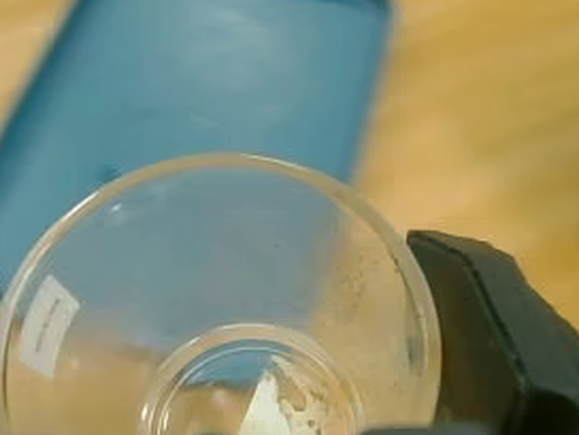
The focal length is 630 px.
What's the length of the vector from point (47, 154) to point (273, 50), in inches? 5.1 inches
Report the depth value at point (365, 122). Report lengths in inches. 12.5 inches
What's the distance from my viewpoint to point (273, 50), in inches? 13.6 inches
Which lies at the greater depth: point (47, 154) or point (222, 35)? point (222, 35)
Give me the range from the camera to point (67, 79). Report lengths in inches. 13.1 inches
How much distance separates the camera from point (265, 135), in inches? 12.4 inches
